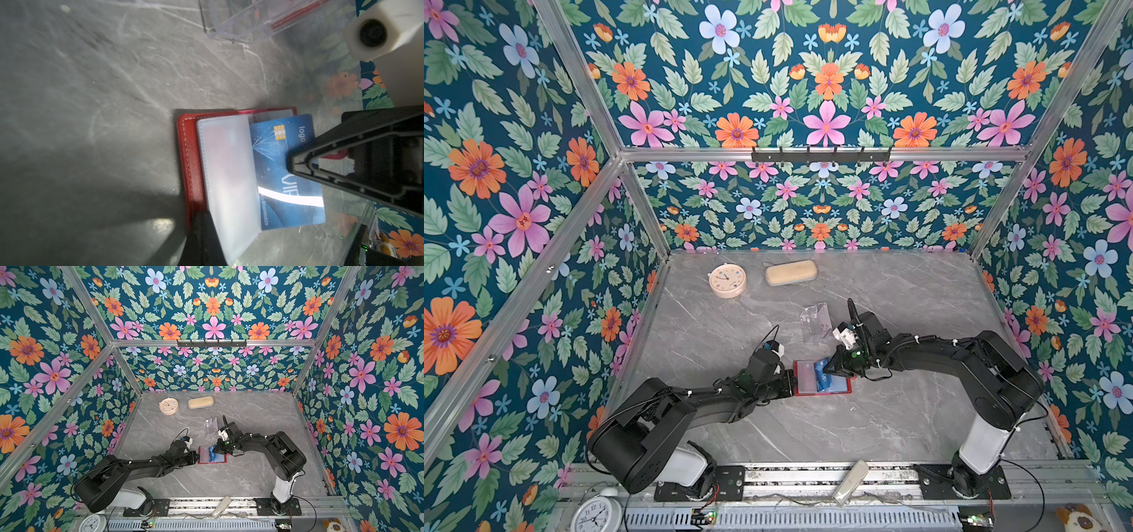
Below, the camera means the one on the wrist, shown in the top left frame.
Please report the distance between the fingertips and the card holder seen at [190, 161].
Distance is 3.5 cm.

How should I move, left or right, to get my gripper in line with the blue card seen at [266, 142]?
I'd say right.

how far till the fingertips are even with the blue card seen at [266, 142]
Around 4.7 cm to go.

